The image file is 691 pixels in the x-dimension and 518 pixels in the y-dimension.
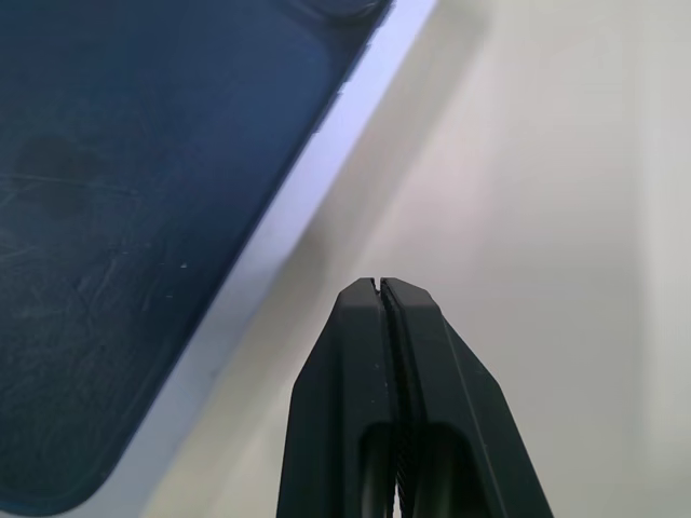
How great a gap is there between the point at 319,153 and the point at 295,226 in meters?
0.023

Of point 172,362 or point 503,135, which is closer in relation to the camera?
point 172,362

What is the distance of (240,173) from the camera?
10.8cm

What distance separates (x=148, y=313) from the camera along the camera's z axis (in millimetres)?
97

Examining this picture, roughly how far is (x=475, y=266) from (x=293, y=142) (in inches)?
2.52

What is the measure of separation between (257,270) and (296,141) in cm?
3.8

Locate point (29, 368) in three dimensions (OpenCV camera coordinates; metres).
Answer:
(-0.068, 0.024, 0.092)

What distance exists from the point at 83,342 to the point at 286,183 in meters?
0.059

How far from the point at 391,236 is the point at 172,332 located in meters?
0.064

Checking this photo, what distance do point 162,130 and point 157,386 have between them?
6.3 cm

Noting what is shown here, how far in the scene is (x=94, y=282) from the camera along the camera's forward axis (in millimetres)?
97

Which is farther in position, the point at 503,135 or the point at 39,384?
the point at 503,135

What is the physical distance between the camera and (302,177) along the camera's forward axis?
0.353 feet

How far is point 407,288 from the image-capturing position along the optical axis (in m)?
0.084

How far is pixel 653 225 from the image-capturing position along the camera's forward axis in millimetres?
139

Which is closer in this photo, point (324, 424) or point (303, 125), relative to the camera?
point (324, 424)

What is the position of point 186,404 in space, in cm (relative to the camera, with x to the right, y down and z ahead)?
(-3.1, 2.9, 8.6)

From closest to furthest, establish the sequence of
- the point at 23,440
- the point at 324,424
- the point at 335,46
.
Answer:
1. the point at 324,424
2. the point at 23,440
3. the point at 335,46

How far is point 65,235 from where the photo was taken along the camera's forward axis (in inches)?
3.88

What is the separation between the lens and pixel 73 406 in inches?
3.61

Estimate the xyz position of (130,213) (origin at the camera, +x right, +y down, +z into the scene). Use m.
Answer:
(-0.050, -0.011, 0.101)

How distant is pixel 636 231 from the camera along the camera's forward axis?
137 mm

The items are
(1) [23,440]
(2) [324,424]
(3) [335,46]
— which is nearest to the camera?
(2) [324,424]
